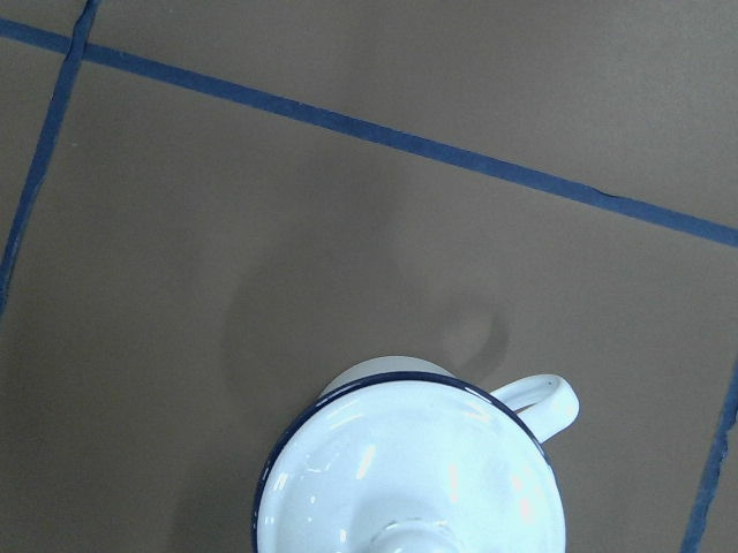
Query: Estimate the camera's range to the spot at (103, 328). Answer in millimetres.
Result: 293 millimetres
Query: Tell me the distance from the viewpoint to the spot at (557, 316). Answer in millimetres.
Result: 290 millimetres
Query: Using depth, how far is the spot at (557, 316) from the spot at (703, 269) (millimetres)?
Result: 83 millimetres
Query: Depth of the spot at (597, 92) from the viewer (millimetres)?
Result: 290 millimetres
